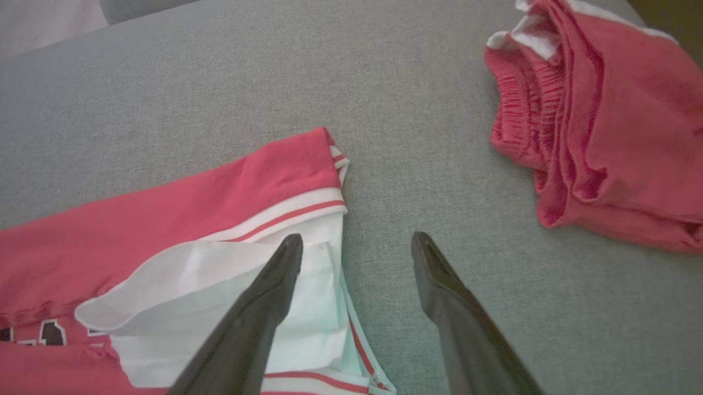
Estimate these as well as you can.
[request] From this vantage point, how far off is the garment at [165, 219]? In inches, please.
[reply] 7.2
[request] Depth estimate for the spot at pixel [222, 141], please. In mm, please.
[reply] 205
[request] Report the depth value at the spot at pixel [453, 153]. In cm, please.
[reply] 18.6
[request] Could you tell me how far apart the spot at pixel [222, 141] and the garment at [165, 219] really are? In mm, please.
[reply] 70
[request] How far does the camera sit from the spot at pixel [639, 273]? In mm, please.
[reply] 157
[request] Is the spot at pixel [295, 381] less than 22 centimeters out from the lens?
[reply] Yes.
